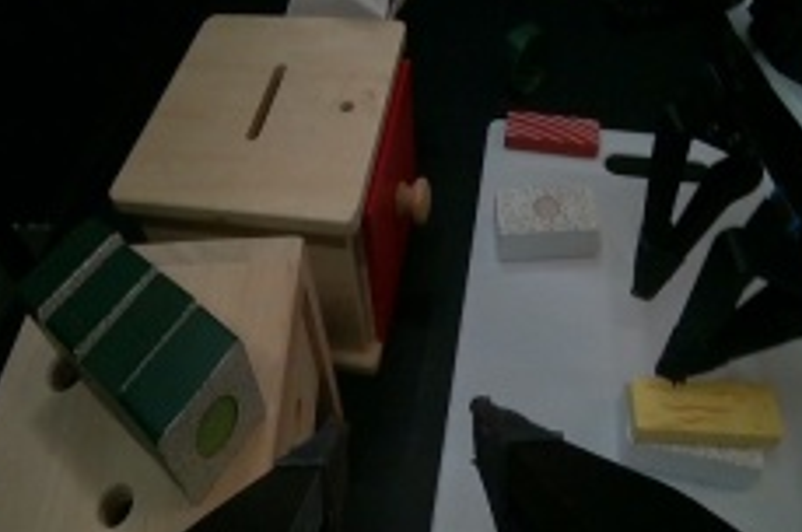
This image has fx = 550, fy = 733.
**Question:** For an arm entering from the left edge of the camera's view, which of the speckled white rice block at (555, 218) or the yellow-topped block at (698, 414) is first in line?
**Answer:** the speckled white rice block

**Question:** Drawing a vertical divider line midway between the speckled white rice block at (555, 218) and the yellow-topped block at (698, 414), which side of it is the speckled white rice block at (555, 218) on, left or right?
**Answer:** left

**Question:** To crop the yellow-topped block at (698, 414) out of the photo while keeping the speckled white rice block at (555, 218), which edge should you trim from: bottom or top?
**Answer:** bottom

